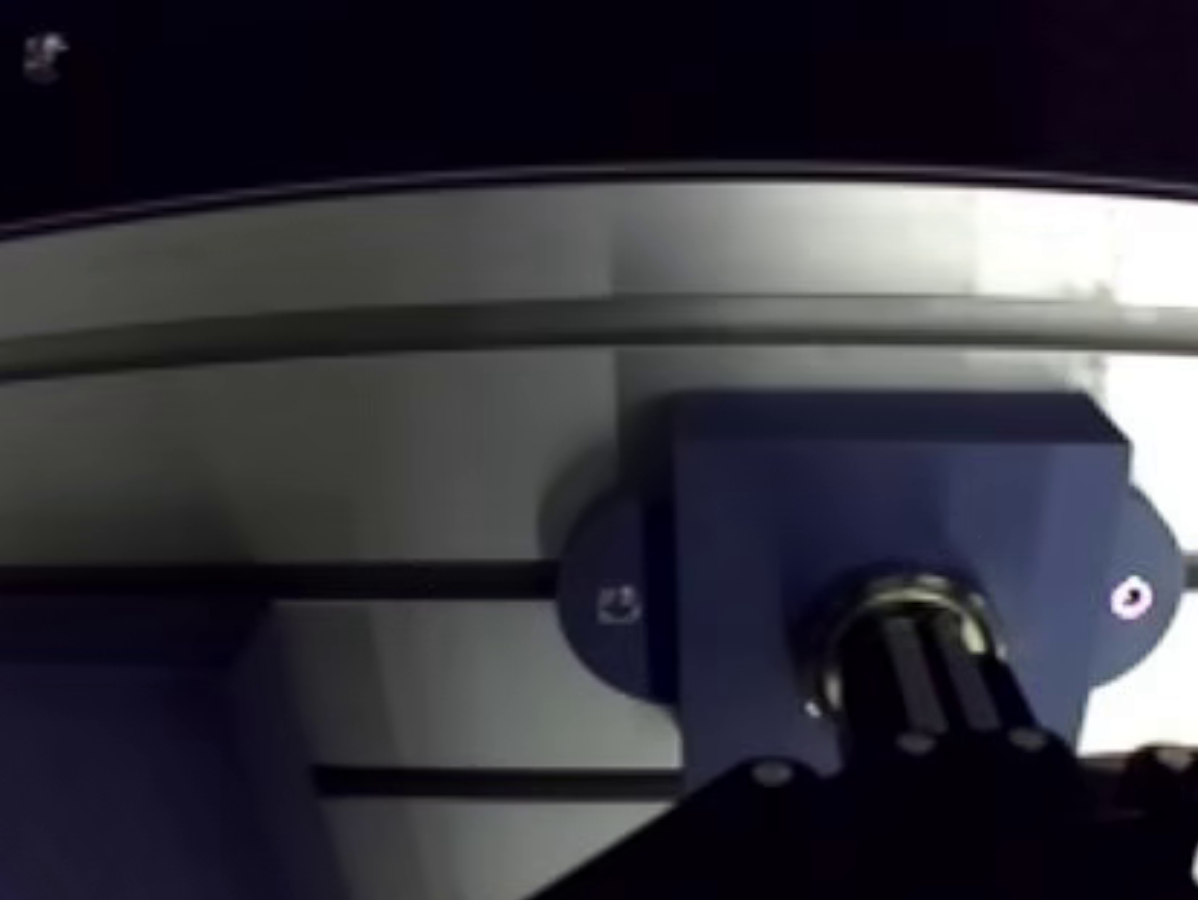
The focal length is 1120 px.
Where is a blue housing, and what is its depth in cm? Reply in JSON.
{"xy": [748, 522], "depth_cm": 17.7}
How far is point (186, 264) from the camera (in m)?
0.177
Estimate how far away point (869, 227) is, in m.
0.179
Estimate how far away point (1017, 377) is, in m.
0.191
